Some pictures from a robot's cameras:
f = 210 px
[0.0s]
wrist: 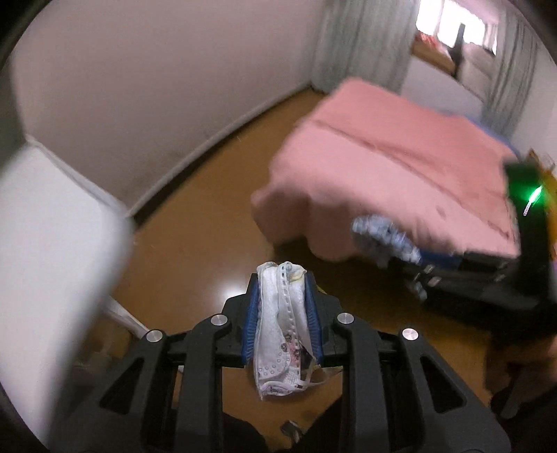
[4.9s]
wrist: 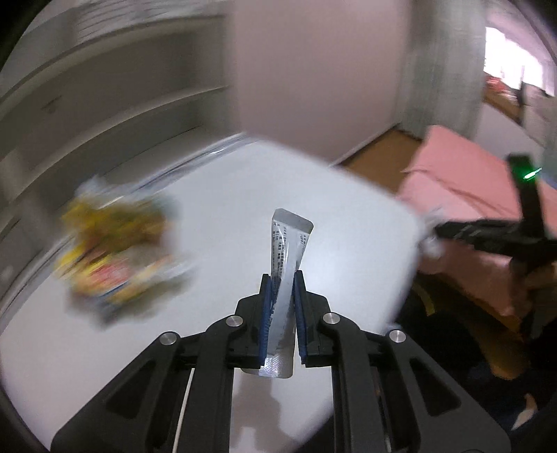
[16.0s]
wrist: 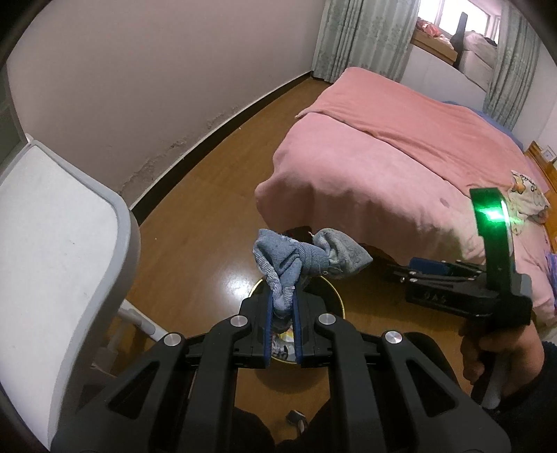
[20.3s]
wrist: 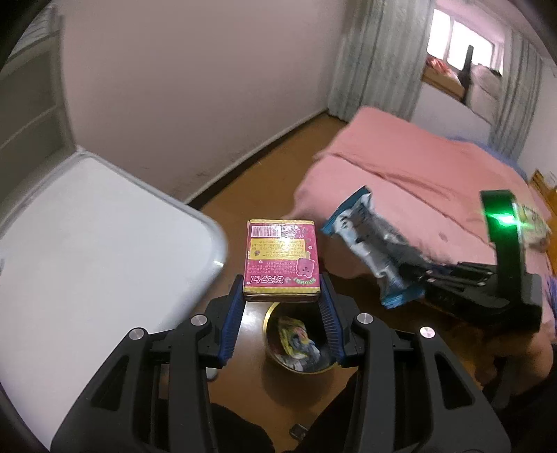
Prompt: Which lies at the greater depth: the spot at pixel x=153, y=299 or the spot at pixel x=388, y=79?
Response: The spot at pixel x=388, y=79.

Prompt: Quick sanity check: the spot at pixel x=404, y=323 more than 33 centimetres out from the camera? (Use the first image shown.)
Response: Yes.

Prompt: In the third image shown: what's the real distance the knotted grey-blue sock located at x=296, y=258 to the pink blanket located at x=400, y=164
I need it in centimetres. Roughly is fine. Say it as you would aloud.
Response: Sixty-six centimetres.

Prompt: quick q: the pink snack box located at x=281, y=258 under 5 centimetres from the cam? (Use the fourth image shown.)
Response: No.

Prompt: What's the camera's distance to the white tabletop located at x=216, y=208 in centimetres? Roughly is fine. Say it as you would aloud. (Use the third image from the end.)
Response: Twenty-nine centimetres.

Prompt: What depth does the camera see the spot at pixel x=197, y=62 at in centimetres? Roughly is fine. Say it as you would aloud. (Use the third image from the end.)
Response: Thirty-nine centimetres.

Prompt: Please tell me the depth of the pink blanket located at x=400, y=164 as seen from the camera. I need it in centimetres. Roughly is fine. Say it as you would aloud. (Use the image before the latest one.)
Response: Sixty centimetres.

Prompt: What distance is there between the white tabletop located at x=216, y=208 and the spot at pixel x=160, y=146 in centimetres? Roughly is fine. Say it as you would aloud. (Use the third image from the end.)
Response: Thirty-one centimetres.

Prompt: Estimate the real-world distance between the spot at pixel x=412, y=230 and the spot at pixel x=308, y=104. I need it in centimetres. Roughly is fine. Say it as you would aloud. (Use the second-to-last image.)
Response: One hundred seventy centimetres.

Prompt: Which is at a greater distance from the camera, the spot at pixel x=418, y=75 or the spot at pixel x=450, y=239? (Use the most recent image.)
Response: The spot at pixel x=418, y=75.

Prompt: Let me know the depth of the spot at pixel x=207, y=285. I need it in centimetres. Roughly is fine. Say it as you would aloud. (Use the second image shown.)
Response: Twenty-one centimetres.

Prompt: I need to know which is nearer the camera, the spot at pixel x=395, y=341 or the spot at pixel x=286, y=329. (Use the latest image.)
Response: The spot at pixel x=395, y=341.

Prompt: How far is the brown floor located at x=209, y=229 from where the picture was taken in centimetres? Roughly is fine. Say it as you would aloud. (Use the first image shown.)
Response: Ninety-one centimetres.

